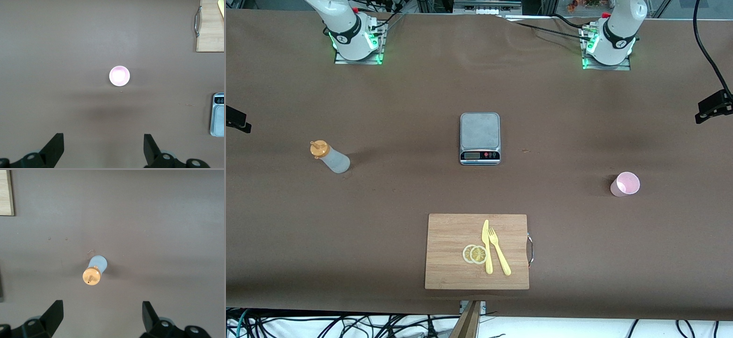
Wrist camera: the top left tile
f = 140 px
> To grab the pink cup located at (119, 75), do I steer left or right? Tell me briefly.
The pink cup located at (119, 75)? right.
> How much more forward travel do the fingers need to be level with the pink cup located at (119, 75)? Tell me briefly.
Something like 42.0 cm.
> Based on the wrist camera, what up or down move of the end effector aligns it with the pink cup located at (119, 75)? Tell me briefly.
A correction of 6.7 cm up.
